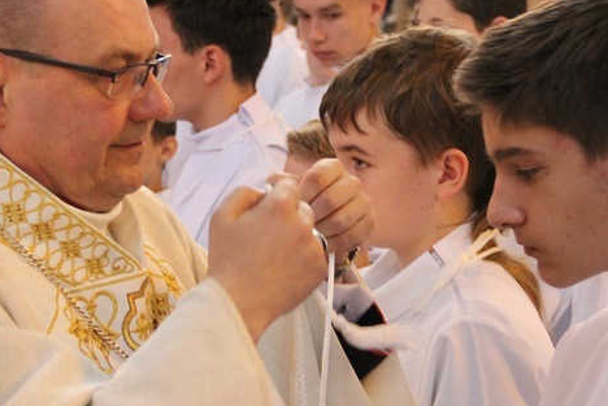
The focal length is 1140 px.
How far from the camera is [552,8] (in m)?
1.73

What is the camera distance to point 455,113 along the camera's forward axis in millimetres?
2341

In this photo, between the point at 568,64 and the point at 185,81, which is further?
the point at 185,81

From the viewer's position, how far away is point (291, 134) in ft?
10.4

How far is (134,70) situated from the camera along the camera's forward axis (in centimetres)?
183

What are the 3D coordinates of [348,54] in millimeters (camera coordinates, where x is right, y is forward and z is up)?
(194, 4918, 644)

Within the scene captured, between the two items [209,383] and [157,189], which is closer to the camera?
[209,383]

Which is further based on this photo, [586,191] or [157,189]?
[157,189]

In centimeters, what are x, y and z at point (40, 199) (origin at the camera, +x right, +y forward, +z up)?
(-41, 178, 1)

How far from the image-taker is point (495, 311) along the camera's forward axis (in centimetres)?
209

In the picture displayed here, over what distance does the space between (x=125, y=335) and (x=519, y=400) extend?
72 centimetres

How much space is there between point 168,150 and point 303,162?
113cm

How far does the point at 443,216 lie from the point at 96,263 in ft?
2.63

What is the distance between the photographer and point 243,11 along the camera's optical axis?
12.6 feet

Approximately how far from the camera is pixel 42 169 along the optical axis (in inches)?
71.8

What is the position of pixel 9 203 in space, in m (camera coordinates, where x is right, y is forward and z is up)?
(-0.45, 1.77, 0.00)

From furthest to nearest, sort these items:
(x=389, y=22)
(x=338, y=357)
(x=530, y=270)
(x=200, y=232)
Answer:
(x=389, y=22)
(x=200, y=232)
(x=530, y=270)
(x=338, y=357)

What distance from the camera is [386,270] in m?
2.49

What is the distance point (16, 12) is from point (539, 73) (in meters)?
0.81

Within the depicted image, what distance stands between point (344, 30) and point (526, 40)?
3.26 meters

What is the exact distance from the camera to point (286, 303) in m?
1.51

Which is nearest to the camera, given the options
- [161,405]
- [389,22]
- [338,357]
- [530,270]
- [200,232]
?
[161,405]

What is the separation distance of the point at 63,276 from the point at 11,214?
0.12 m
